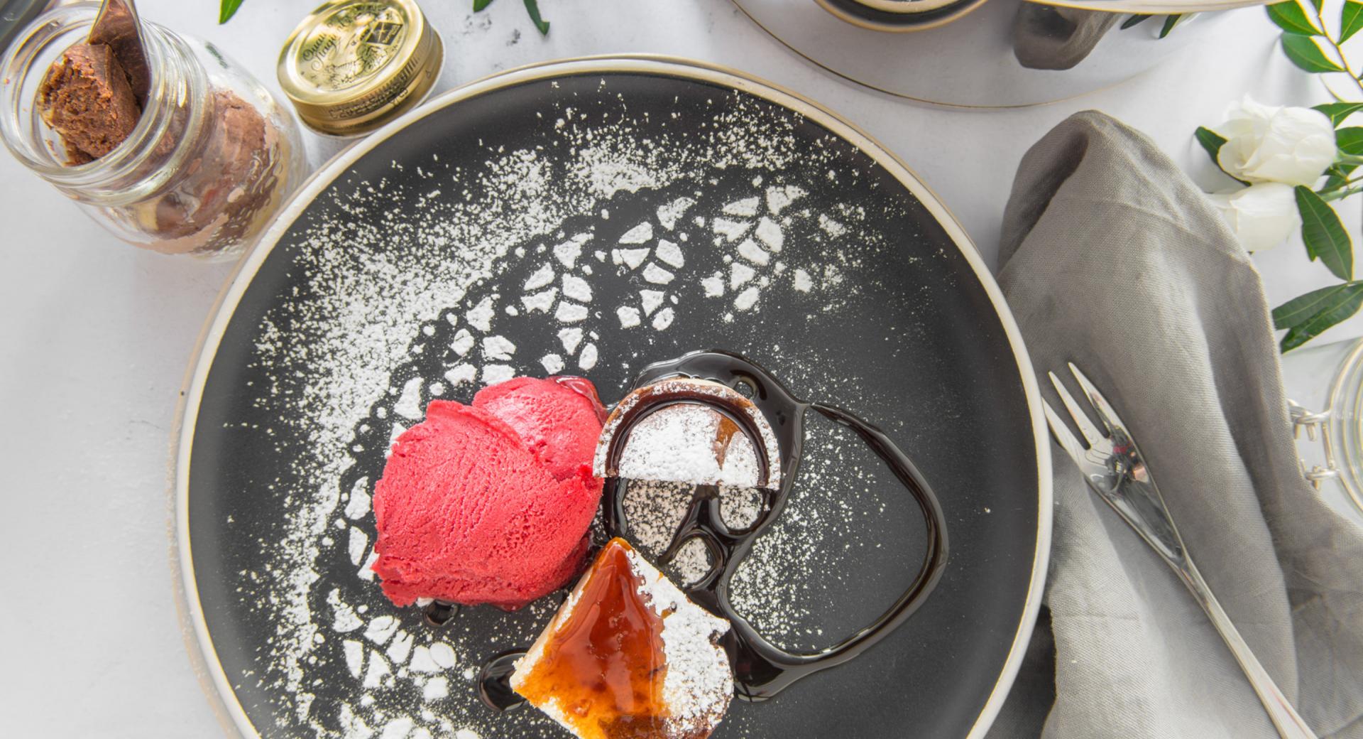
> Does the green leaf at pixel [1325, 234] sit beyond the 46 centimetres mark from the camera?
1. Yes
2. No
2
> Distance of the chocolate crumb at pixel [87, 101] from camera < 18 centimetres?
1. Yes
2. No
2
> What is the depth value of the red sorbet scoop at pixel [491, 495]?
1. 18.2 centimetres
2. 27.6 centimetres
2
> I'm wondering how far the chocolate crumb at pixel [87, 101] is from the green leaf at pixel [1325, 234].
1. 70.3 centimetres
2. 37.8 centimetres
2
